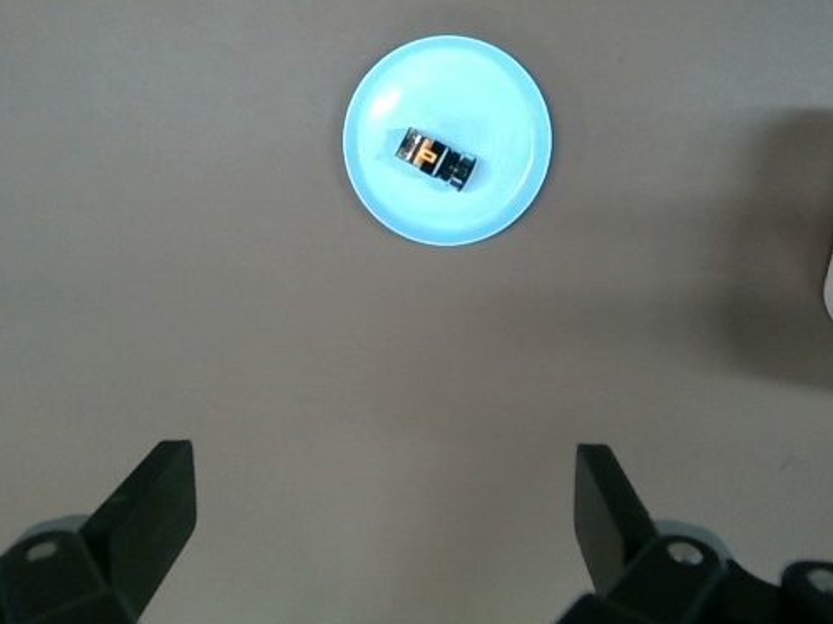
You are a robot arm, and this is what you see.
Measure the sideways offset of the orange switch from the jaws. No need to be exact.
=> I need to move sideways to line up with the orange switch, and the move is 0.02 m right.
Distance the end effector must still advance to draw level with the orange switch? No need to be exact.
=> In the gripper's forward direction, the gap from the tips to the orange switch measures 0.41 m.
